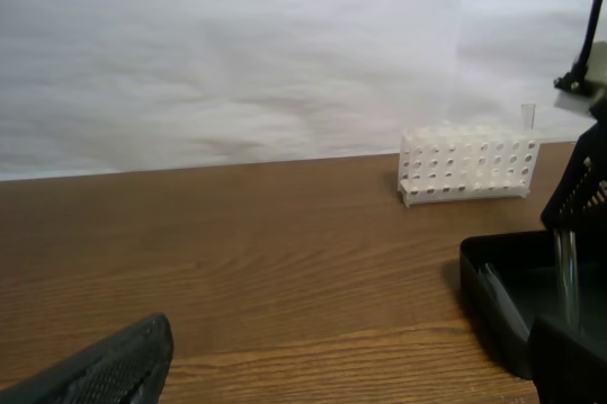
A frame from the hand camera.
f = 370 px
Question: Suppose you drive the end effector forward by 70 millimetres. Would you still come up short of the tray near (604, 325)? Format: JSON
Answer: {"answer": true}

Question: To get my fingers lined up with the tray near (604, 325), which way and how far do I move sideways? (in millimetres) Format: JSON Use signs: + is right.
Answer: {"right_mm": 218}

